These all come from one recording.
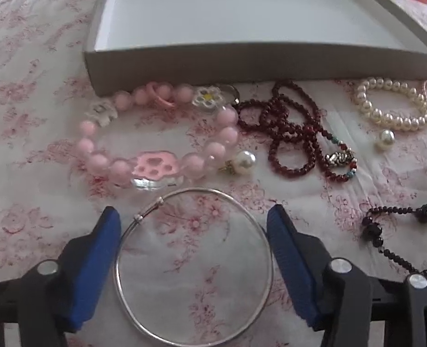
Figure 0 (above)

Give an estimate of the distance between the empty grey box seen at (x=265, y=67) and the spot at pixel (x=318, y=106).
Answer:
~4.4 centimetres
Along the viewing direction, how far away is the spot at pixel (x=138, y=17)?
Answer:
~22.7 centimetres
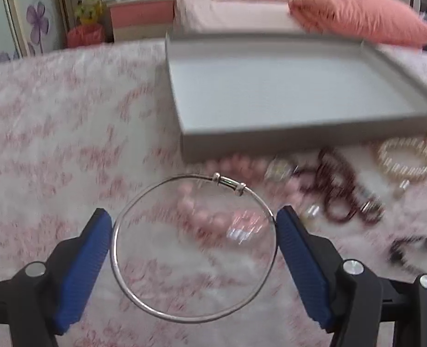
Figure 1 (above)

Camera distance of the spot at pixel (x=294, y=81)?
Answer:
~32.7 centimetres
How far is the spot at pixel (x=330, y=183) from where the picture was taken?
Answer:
~22.0 centimetres
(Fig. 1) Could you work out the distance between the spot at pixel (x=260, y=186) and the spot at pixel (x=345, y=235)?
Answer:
~7.7 centimetres
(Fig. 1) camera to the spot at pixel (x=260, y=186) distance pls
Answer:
~21.8 centimetres
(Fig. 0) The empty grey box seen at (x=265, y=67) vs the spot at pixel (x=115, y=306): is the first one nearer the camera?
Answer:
no
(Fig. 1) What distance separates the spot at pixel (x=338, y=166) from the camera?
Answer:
~23.4 centimetres
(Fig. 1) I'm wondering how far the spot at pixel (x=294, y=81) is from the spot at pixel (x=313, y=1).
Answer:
~120.6 centimetres
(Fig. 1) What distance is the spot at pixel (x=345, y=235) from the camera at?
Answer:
~19.0 centimetres
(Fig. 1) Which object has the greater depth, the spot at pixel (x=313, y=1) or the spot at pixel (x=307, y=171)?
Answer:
the spot at pixel (x=313, y=1)
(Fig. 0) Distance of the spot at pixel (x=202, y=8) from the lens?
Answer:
~24.2 centimetres
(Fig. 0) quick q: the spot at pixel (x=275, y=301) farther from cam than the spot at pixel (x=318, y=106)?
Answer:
no
